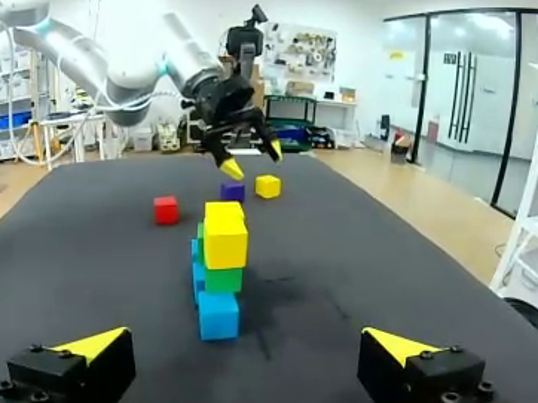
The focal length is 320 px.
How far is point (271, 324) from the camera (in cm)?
26.6
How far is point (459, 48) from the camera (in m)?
2.90
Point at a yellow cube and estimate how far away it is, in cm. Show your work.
Pixel: (226, 234)
Edge pixels: (225, 216), (225, 268)
Apparent size = 268 − 216 = 52 px
Actual size ≈ 4.0 cm
Depth = focal length × actual size ÷ apparent size = 320 × 4.0 ÷ 52 = 24.6 cm
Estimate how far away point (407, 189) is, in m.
3.04
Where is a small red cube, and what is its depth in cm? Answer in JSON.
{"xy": [167, 207], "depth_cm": 42.1}
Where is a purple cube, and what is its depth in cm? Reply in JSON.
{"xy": [234, 189], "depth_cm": 49.7}
